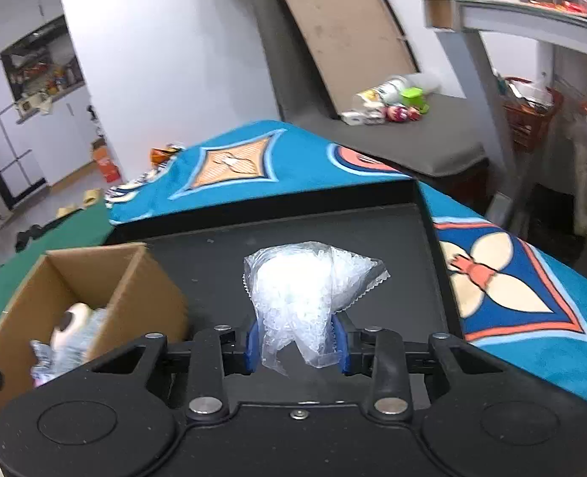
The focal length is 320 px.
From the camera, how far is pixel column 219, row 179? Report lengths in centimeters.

51.4

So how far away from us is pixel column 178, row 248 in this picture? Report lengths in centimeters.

38.1

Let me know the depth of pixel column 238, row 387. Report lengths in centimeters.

22.5

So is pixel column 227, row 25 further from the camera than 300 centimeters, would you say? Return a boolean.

false

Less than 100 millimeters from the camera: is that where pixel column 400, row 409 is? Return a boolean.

true

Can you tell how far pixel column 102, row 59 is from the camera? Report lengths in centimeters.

109.9

